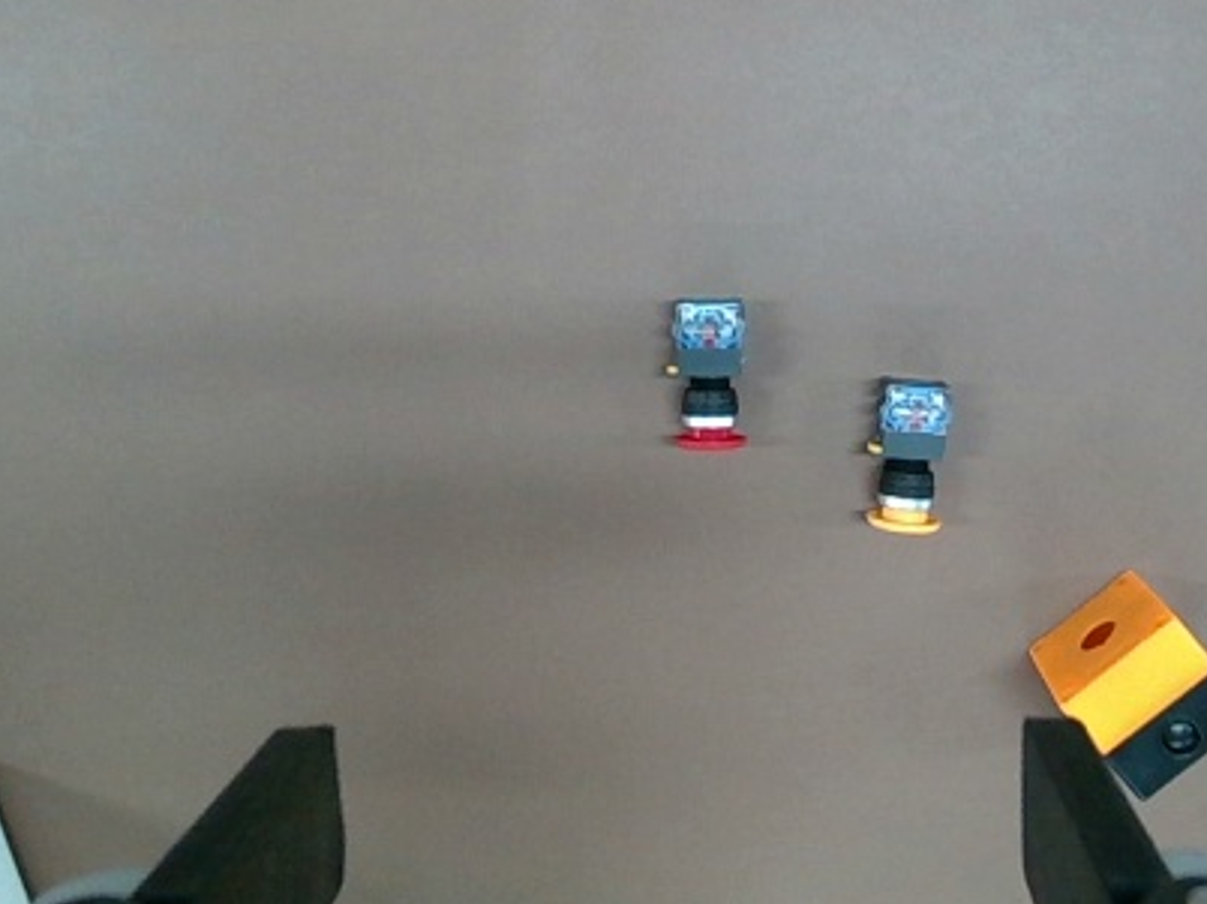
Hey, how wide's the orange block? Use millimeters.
The orange block is approximately 71 millimeters in width.
